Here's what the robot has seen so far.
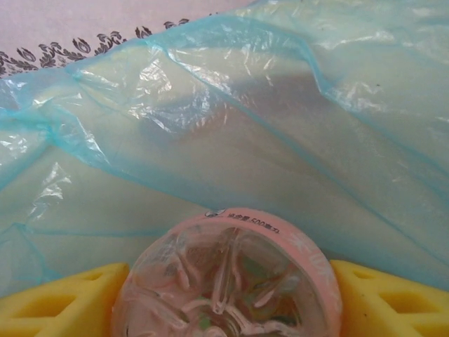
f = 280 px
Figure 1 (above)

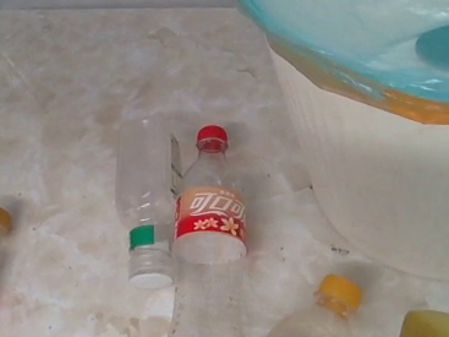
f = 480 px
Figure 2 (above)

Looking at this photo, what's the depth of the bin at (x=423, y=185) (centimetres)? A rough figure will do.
27
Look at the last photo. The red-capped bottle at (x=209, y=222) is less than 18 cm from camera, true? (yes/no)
no
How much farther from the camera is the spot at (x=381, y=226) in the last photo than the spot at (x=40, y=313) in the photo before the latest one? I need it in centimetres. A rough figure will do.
28
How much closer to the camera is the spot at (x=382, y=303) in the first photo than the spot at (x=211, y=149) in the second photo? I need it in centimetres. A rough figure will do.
41
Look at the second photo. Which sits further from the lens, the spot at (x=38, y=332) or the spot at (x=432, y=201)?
spot at (x=38, y=332)
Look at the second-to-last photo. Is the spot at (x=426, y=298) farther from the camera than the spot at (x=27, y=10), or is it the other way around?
spot at (x=27, y=10)
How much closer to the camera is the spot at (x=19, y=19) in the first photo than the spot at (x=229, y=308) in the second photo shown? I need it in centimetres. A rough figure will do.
16
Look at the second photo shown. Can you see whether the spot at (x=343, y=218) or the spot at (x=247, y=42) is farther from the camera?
spot at (x=247, y=42)
